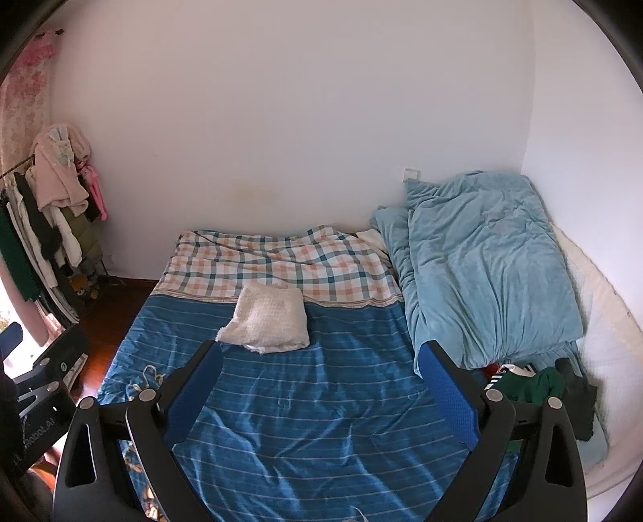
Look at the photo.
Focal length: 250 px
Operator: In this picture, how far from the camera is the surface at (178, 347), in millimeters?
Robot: Approx. 932 mm
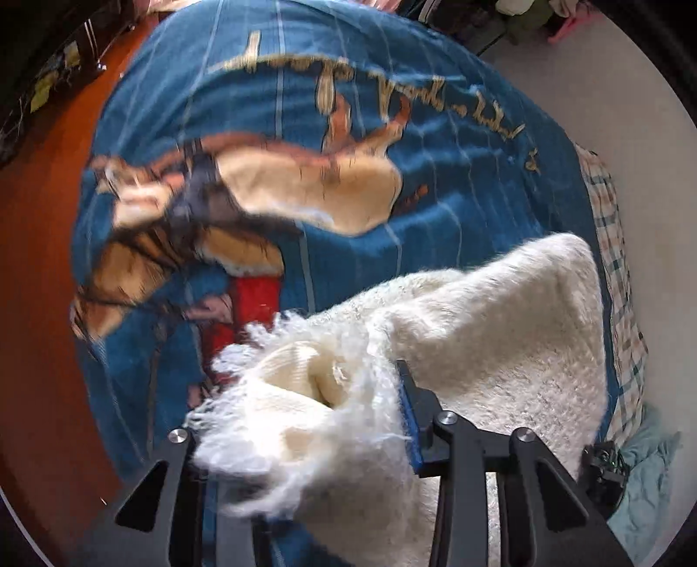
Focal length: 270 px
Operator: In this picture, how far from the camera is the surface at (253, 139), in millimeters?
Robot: Approx. 157 mm
